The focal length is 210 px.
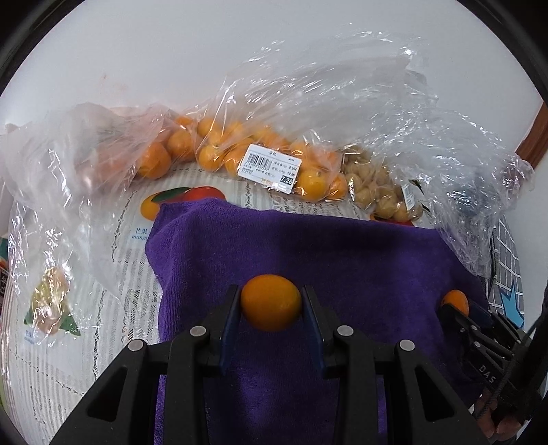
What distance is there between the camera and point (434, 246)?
19.0 cm

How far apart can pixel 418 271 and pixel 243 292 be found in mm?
196

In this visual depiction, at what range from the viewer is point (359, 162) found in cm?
22.5

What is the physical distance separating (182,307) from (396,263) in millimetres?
199

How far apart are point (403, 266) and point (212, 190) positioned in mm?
213

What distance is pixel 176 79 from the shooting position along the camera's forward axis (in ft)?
0.614

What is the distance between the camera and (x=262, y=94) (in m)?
0.191

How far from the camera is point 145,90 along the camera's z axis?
18.9 cm

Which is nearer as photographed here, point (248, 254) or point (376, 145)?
point (248, 254)

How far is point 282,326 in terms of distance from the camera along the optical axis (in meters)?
0.100

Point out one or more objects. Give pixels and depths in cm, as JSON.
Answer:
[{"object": "purple towel", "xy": [308, 246], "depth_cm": 16.7}, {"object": "fruit-print tablecloth", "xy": [113, 246], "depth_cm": 14.7}, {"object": "small smooth orange fruit", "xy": [271, 301], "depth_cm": 10.0}]

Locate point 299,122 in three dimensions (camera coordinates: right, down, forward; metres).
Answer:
(0.031, -0.127, 0.208)

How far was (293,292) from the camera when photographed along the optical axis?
106 millimetres

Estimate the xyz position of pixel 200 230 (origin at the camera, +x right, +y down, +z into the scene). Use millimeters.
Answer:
(-47, -5, 136)

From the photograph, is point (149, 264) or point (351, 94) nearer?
point (149, 264)

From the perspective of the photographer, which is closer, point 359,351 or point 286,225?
point 359,351

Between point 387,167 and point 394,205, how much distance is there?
46mm

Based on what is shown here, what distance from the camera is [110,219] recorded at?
0.498 ft
